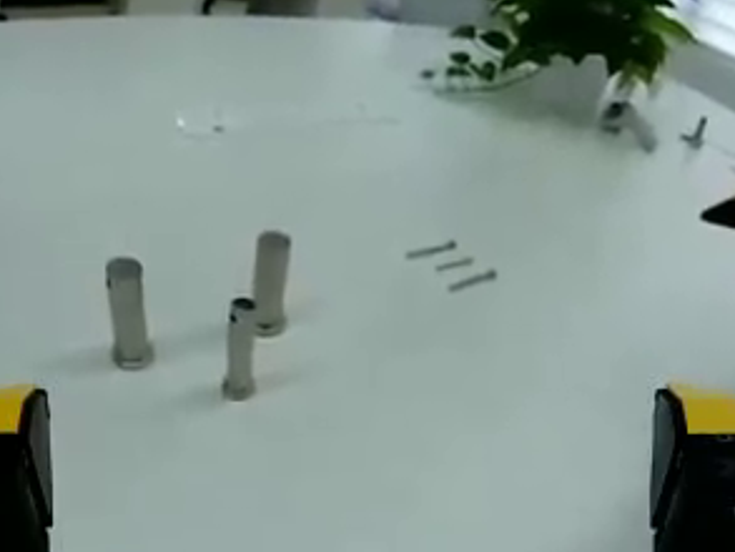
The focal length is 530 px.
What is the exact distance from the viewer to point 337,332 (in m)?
0.345

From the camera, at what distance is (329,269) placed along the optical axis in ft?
1.302

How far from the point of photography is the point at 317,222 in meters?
0.444

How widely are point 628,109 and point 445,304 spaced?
70.8 centimetres

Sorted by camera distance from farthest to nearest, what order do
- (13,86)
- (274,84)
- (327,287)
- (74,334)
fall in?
(274,84) > (13,86) > (327,287) > (74,334)

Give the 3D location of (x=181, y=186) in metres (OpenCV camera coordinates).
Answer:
(-0.163, -0.075, 0.444)

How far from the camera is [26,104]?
50.5cm

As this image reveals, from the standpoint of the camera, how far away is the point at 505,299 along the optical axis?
1.345 feet

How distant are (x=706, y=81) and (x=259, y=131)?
228.8cm

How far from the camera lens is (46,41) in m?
0.691

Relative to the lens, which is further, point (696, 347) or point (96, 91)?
point (96, 91)

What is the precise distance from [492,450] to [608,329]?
6.78 inches

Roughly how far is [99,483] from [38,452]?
6.28 inches

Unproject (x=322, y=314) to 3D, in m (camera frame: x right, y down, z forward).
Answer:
(-0.030, 0.026, 0.356)

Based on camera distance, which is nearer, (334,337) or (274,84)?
(334,337)

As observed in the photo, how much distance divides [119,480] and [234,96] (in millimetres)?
533

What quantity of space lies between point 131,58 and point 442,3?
40.50 inches

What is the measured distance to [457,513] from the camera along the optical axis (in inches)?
9.97

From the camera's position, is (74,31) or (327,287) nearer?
(327,287)

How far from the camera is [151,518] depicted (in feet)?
0.702

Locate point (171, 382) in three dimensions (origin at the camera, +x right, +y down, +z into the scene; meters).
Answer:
(-0.107, 0.063, 0.281)

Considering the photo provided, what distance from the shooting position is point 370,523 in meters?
0.241

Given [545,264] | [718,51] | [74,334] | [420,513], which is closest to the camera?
[420,513]
